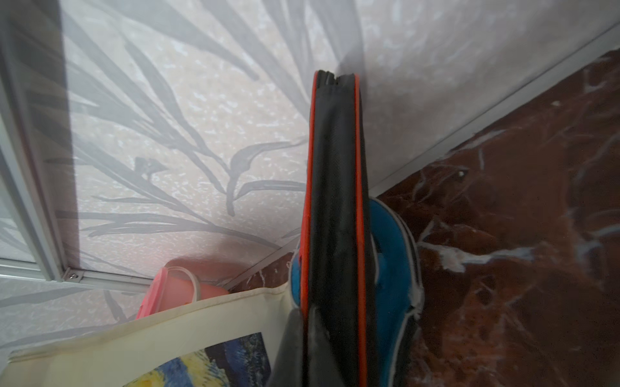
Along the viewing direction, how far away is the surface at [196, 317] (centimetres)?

27.1 centimetres

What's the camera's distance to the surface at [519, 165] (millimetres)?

184 millimetres

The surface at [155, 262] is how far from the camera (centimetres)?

55.0 centimetres

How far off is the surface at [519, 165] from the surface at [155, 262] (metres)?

0.691 metres

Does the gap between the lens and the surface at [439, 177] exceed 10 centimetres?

yep

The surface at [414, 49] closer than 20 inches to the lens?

yep

